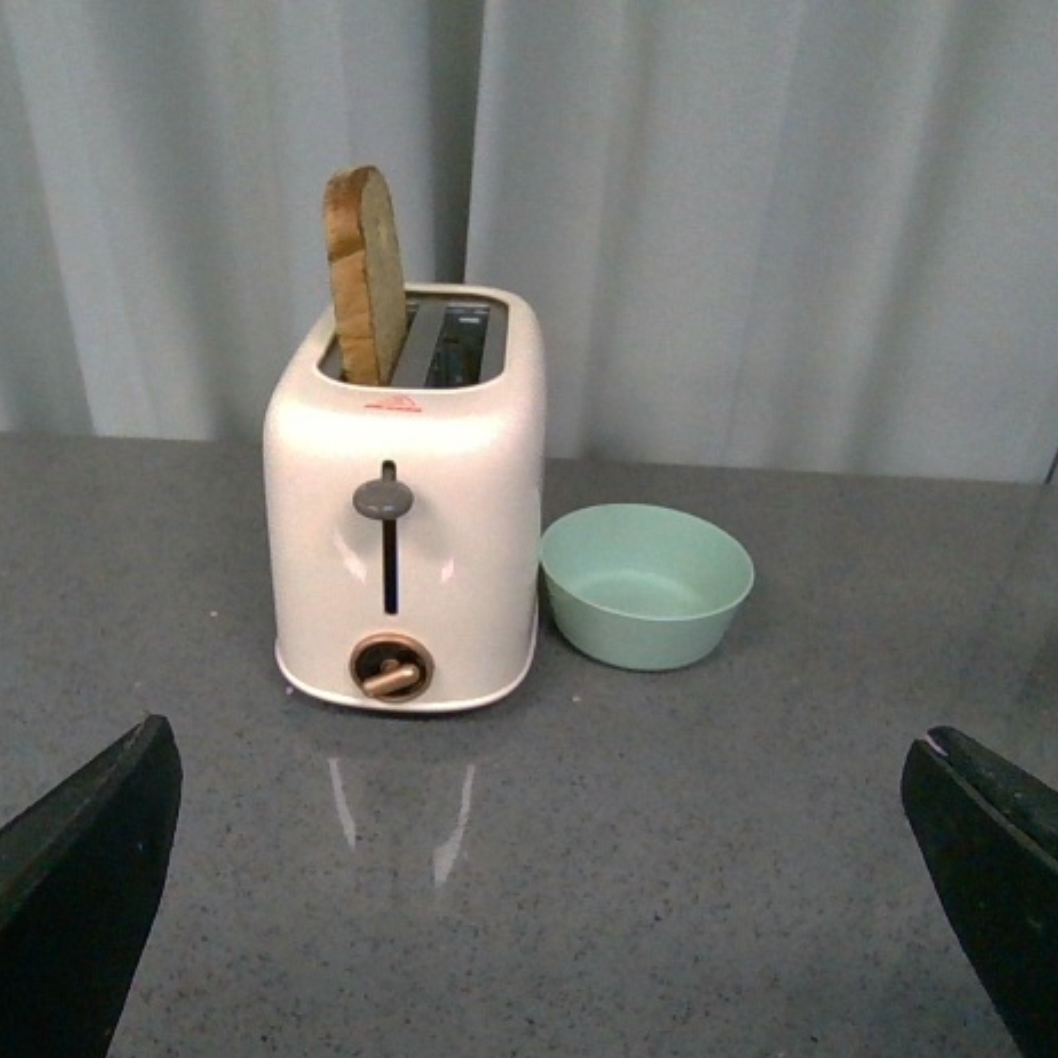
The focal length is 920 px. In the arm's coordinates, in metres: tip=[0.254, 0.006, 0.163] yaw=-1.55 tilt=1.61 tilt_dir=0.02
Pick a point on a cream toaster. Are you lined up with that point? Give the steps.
Cream toaster: at (406, 527)
Where the gripper would land if it went straight down: below the image
Gap right in the image ≈ -0.025 m
Gap up in the image ≈ 0.270 m
Image right, in the arm's axes = (cos(yaw), sin(yaw)) = (cos(-1.55), sin(-1.55)) = (0.021, -1.000)
Image up, in the arm's axes = (-sin(yaw), cos(yaw)) = (1.000, 0.021)
Move = gap right × image right + gap up × image up = -0.025 × (0.021, -1.000) + 0.270 × (1.000, 0.021) = (0.269, 0.031) m
Target = tip + move = (0.254, 0.006) + (0.269, 0.031) = (0.523, 0.037) m
Length of the move = √(0.269² + 0.031²) = 0.271 m
Lined up (within 0.02 m)? 0.271 ≥ 0.02, so no
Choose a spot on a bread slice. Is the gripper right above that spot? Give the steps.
Bread slice: at (367, 275)
Where the gripper would land if it went straight down: below the image
Gap right in the image ≈ -0.049 m
Gap up in the image ≈ 0.360 m
Image right, in the arm's axes = (cos(yaw), sin(yaw)) = (cos(-1.55), sin(-1.55)) = (0.021, -1.000)
Image up, in the arm's axes = (-sin(yaw), cos(yaw)) = (1.000, 0.021)
Move = gap right × image right + gap up × image up = -0.049 × (0.021, -1.000) + 0.360 × (1.000, 0.021) = (0.359, 0.057) m
Target = tip + move = (0.254, 0.006) + (0.359, 0.057) = (0.613, 0.063) m
Length of the move = √(0.359² + 0.057²) = 0.363 m
Lined up (within 0.02 m)? 0.363 ≥ 0.02, so no
